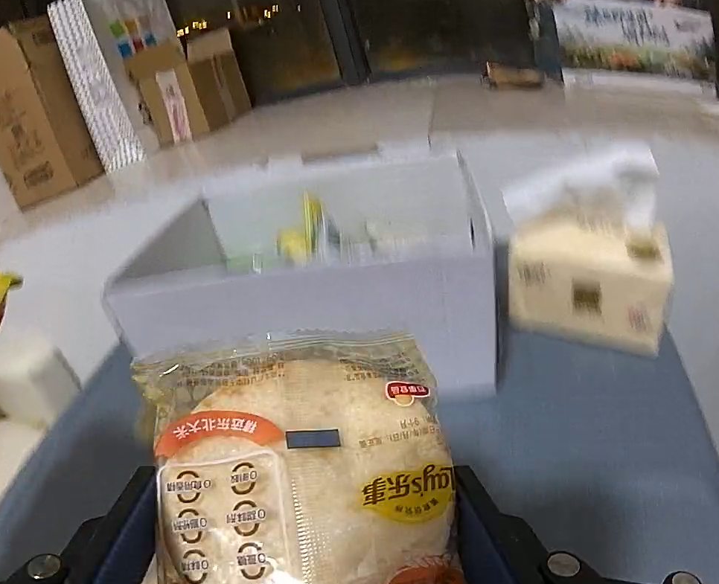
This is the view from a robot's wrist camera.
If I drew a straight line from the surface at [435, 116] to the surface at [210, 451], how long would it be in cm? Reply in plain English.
The distance is about 52.8cm.

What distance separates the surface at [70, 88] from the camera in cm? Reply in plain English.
About 71.8cm.

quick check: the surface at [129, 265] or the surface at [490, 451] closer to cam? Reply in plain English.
I'd say the surface at [490, 451].

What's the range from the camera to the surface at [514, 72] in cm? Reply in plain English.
About 64.9cm from the camera.

